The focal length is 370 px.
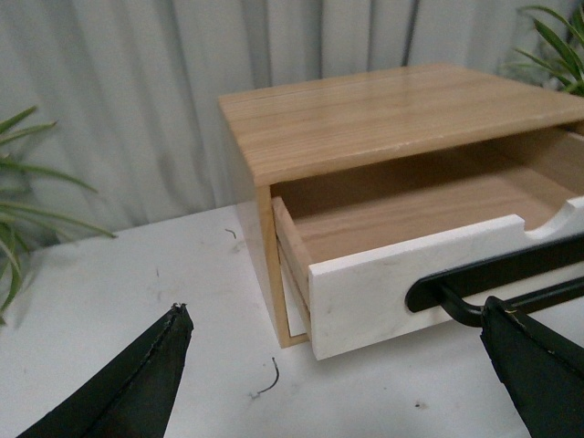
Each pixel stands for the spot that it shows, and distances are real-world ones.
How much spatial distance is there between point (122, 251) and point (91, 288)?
0.269 feet

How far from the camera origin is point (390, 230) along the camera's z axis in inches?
13.59

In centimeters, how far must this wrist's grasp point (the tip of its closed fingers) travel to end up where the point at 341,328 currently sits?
13.5

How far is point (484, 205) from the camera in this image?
0.367 m

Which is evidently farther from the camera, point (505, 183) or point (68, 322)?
point (68, 322)

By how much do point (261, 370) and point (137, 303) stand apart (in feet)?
0.647

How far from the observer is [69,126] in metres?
0.494

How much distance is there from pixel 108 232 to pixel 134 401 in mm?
575

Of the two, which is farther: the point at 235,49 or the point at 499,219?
the point at 235,49

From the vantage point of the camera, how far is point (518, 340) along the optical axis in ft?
0.278

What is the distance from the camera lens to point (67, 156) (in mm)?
512

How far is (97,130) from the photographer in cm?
50.9

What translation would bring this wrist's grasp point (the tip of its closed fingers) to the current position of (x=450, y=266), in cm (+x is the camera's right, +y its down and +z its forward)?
(9.0, 0.5, 12.5)

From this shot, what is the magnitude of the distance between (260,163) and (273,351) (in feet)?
0.685

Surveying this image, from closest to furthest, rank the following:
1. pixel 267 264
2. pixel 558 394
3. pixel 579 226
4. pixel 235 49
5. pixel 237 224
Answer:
pixel 558 394
pixel 579 226
pixel 267 264
pixel 235 49
pixel 237 224

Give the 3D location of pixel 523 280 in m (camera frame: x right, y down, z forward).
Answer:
(0.164, 0.040, 0.256)

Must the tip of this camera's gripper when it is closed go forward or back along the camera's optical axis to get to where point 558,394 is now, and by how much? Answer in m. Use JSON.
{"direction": "back", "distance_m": 0.027}

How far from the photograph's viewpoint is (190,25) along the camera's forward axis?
46.1 centimetres

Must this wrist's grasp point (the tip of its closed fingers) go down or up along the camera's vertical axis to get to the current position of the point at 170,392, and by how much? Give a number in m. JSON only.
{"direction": "down", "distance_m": 0.019}

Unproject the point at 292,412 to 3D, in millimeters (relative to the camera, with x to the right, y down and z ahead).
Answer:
(1, 173, 332)

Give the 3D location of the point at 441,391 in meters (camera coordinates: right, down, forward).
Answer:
(0.139, 0.156, 0.337)

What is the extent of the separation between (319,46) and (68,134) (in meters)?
0.379

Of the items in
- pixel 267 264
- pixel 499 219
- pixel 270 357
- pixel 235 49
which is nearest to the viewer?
pixel 499 219

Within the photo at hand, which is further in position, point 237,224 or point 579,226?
point 237,224

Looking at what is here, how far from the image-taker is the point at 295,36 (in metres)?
0.517

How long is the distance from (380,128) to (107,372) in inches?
12.24

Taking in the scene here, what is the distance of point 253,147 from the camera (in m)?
0.318
